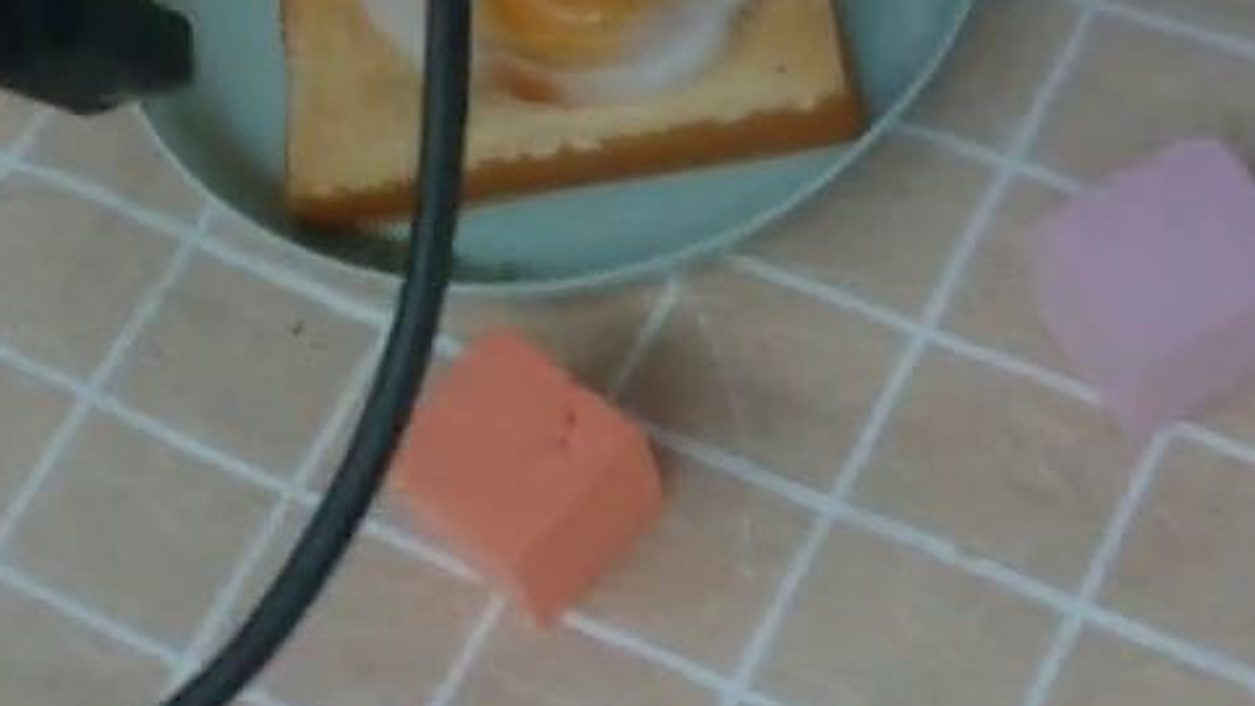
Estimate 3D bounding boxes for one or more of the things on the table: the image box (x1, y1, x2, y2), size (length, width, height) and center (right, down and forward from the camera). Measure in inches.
orange cube: [390, 329, 664, 625], [1.5, 1.4, 1.3], [-0.8, 1.0, 16.9] in

